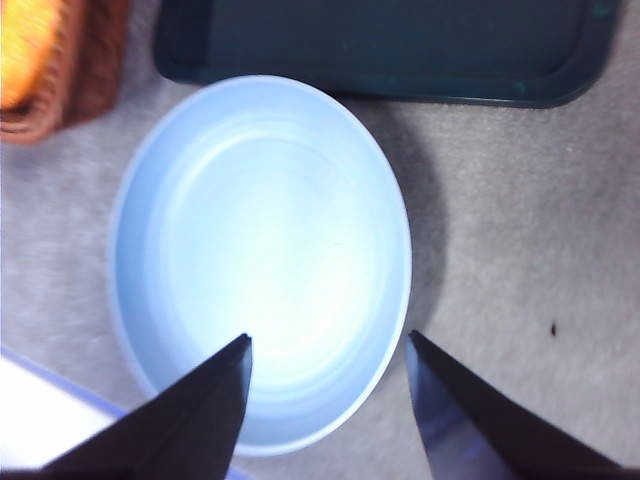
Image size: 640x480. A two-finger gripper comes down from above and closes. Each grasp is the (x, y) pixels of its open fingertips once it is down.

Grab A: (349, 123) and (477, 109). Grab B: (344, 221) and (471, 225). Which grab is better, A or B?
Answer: B

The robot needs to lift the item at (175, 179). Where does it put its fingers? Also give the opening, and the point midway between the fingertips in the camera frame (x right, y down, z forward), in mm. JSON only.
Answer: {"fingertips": [[335, 171], [399, 109]], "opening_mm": 44, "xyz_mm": [19, -49, 229]}

